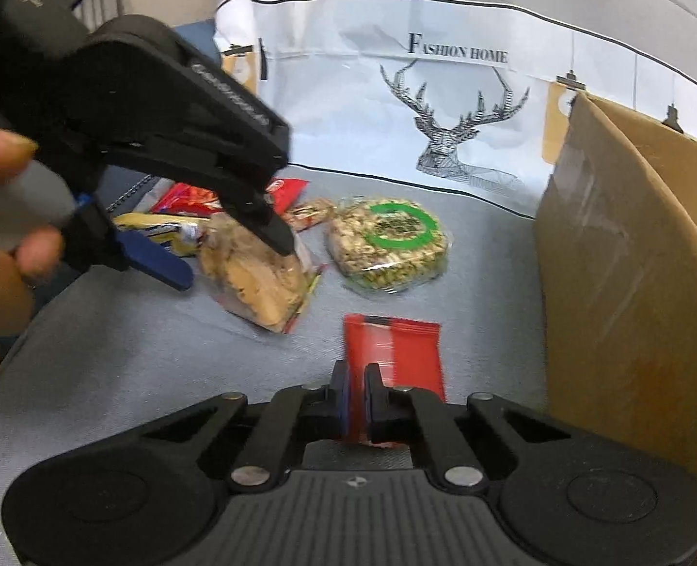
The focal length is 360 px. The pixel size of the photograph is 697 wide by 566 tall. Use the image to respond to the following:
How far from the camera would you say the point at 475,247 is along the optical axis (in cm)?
27.2

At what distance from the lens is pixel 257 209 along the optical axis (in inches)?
5.80

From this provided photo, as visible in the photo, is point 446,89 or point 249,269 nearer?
point 249,269

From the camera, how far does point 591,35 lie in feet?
1.00

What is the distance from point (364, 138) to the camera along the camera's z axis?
41.5cm

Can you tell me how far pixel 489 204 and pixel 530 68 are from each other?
0.22 metres

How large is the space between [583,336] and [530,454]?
12.6 cm

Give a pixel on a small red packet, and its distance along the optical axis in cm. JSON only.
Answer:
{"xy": [395, 354], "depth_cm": 15.1}

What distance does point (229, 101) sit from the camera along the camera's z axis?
0.315ft

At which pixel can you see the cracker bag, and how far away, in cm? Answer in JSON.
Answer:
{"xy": [260, 286], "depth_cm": 19.0}

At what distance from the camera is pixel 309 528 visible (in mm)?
44

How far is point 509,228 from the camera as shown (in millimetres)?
293

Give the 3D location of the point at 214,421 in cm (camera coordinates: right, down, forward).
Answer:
(-3.2, 3.3, 7.7)

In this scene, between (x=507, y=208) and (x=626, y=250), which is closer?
(x=626, y=250)

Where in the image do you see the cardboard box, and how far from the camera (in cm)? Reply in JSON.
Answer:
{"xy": [627, 277], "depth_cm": 12.0}

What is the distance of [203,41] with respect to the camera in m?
0.34

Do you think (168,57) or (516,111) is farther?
(516,111)

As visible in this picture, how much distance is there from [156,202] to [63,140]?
0.24 meters

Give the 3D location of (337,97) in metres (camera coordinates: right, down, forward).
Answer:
(-0.015, -0.242, 0.427)

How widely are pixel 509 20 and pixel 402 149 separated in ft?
0.77
